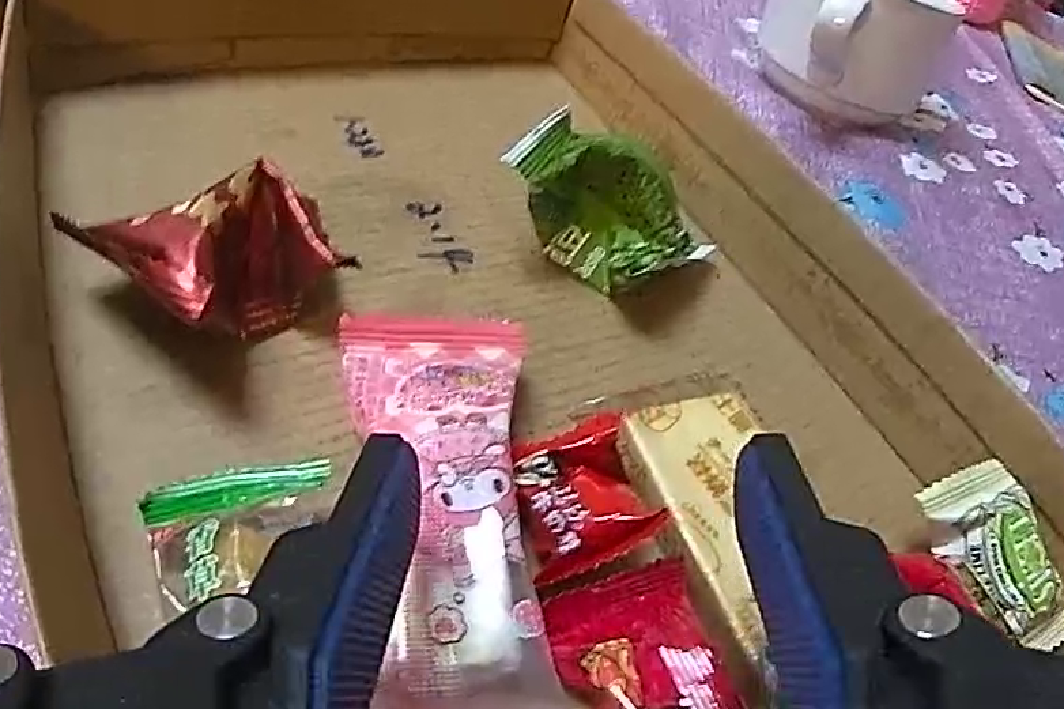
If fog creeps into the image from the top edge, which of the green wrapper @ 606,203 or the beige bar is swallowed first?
the green wrapper

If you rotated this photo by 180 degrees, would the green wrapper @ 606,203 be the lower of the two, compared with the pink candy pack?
yes

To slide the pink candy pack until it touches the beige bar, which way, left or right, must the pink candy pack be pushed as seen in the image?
right

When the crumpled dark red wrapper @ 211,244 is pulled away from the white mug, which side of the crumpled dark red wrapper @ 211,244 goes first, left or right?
left

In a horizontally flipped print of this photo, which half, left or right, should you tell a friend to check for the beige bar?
left

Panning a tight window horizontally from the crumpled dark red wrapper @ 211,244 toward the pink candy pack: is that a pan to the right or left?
right

